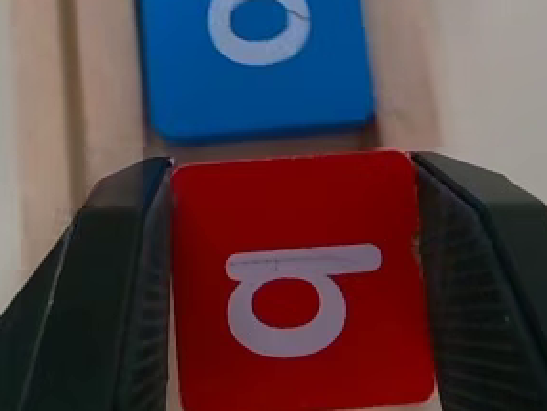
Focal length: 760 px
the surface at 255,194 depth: 9.7 cm
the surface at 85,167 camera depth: 11.2 cm
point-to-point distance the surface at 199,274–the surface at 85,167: 2.8 cm
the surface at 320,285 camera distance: 9.7 cm
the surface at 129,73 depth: 11.1 cm
